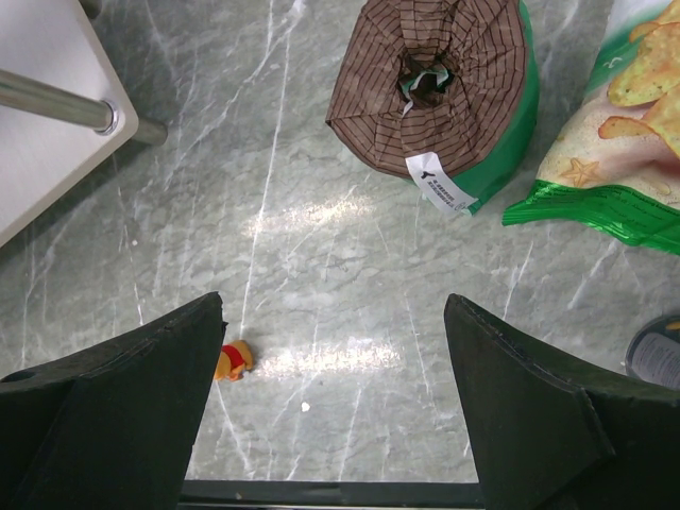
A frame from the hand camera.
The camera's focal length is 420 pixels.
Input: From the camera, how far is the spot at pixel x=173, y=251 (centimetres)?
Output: 42.2 centimetres
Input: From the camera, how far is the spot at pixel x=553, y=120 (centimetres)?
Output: 31.5 centimetres
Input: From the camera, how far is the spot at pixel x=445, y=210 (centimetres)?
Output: 26.5 centimetres
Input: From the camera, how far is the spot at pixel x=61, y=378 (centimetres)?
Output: 7.2 centimetres
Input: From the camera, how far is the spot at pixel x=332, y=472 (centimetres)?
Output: 38.6 centimetres
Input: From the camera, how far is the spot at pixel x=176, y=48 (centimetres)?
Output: 40.8 centimetres
